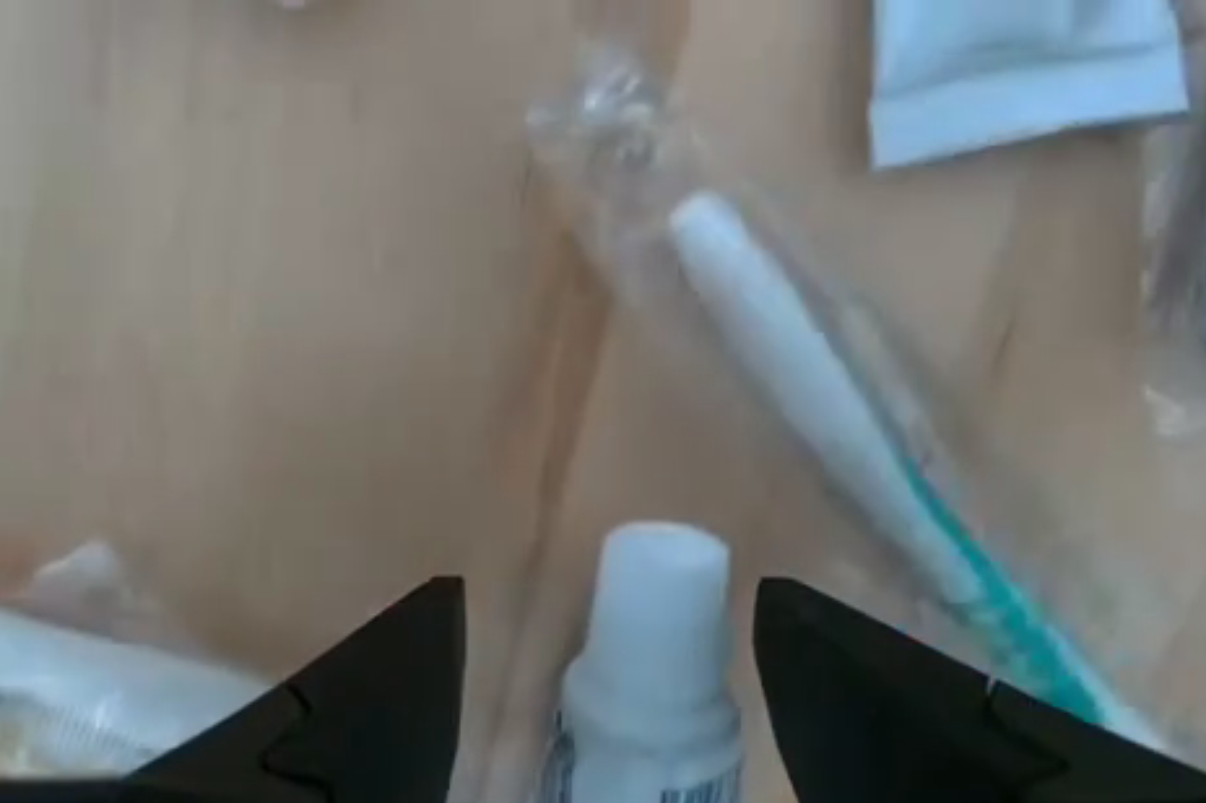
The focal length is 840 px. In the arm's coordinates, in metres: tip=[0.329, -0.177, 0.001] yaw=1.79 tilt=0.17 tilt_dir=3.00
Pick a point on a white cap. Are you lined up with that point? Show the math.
White cap: at (651, 666)
Where the gripper would land: (617, 622)
Error right in the image ≈ 0.002 m
Error up in the image ≈ -0.003 m
Image right, in the arm's axes = (cos(yaw), sin(yaw)) = (cos(1.79), sin(1.79)) = (-0.217, 0.976)
Image up, in the arm's axes = (-sin(yaw), cos(yaw)) = (-0.976, -0.217)
Move = error right · image right + error up · image up = 0.002 · (-0.217, 0.976) + (-0.003) · (-0.976, -0.217) = (0.002, 0.003) m
New position = tip + move = (0.329, -0.177) + (0.002, 0.003) = (0.331, -0.174) m
Length of the move = √(0.002² + 0.003²) = 0.004 m
Lined up (within 0.02 m)? 0.004 < 0.02, so yes
